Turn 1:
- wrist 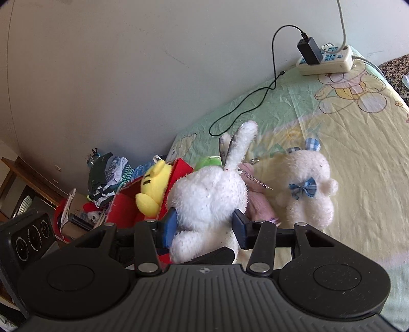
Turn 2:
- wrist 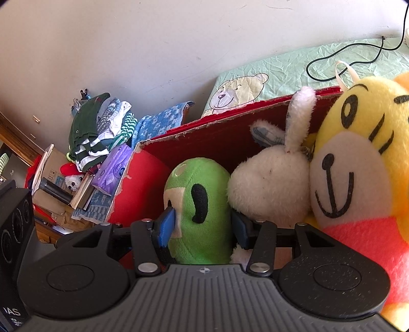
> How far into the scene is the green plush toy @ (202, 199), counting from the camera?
0.128 metres.
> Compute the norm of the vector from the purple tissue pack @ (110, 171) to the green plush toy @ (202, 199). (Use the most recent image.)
0.448 metres.
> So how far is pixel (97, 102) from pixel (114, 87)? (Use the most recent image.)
0.160 metres.
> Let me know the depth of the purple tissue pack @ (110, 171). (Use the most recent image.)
0.488 metres.
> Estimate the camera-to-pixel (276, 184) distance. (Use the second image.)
0.119 metres.
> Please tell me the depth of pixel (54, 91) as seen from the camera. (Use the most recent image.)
0.752 metres.
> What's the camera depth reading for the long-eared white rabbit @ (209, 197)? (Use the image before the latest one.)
0.130 metres.
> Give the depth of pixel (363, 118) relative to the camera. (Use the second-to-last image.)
0.247 metres.
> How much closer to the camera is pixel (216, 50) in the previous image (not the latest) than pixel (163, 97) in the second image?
0.161 metres.
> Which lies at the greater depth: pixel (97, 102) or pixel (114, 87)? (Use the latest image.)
Pixel (114, 87).
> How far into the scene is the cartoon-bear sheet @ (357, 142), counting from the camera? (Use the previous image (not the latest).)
0.238 metres.
